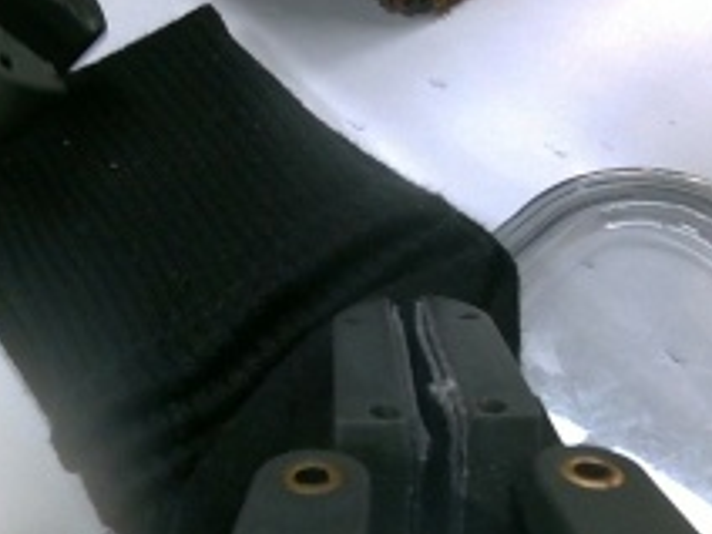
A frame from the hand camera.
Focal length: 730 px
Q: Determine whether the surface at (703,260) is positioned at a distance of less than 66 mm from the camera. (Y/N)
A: N
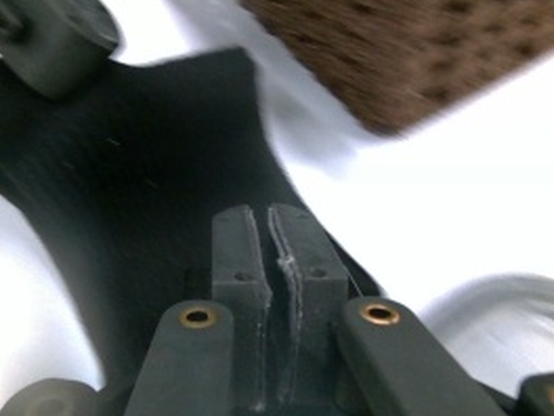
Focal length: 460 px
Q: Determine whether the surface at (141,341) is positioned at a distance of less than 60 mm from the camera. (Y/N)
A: N
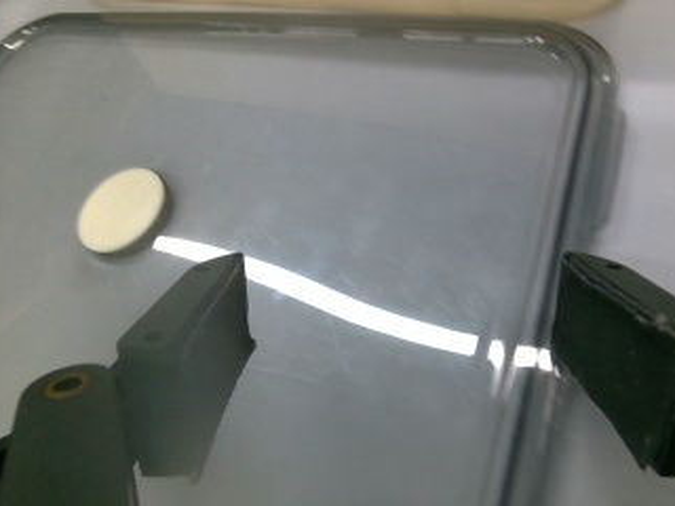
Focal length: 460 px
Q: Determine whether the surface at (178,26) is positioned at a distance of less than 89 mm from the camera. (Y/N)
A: N
